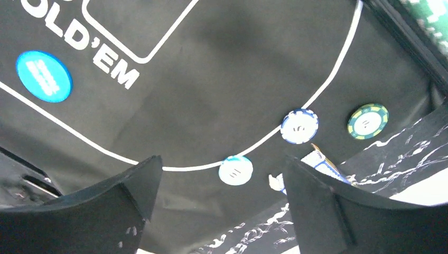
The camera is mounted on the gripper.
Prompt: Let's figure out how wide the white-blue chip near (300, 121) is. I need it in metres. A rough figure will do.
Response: 0.04 metres

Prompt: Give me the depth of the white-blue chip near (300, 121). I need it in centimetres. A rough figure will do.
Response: 25 centimetres

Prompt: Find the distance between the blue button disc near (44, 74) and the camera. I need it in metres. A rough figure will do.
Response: 0.23 metres

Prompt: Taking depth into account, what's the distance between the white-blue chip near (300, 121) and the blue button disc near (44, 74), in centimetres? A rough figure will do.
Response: 27 centimetres

